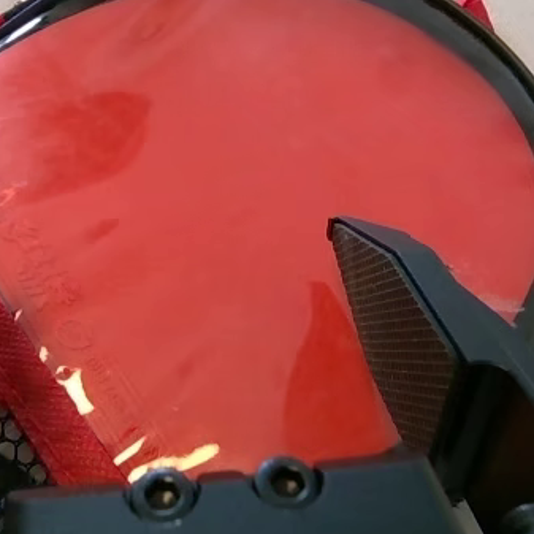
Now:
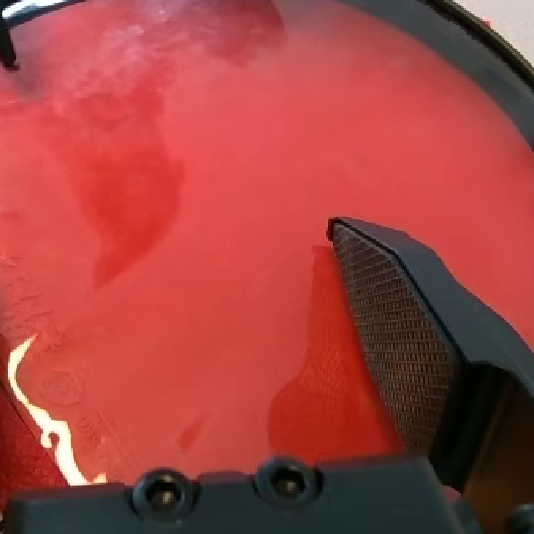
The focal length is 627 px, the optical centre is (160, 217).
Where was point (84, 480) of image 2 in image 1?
[87, 409]
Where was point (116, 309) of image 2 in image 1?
[118, 266]
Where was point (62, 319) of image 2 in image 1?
[72, 275]
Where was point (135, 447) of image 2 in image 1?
[131, 381]
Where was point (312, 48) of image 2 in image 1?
[305, 34]
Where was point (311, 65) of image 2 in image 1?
[303, 49]
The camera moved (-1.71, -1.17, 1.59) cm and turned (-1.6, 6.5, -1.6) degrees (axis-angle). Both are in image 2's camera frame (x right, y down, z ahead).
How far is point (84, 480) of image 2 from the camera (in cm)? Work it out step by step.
Match in image 1: (87, 409)
Lens distortion: small
Without the rotation = (87, 409) rotated by (1.6, -6.5, 1.6) degrees = (9, 391)
Disparity in y = 391 − 480 = -89 px
Pixels from centre = 391 − 217 = 174 px
Depth = (focal length × move down − pixels from centre × move ahead) / disparity = (627 × (-1.17) − 174 × 1.59) / (-89) = (-733.59 − 276.66) / (-89) = -1010.25 / (-89) = 11.4 cm
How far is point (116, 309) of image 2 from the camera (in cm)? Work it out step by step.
Match in image 1: (118, 266)
Lens distortion: small
Without the rotation = (118, 266) rotated by (1.6, -6.5, 1.6) degrees = (45, 247)
Disparity in x = 45 − 116 = -71 px
Pixels from centre = 45 − 160 = -115 px
Depth = (focal length × move right − pixels from centre × move ahead) / disparity = (627 × (-1.71) − (-115) × 1.59) / (-71) = (-1072.17 − (-182.85)) / (-71) = -889.32 / (-71) = 12.5 cm
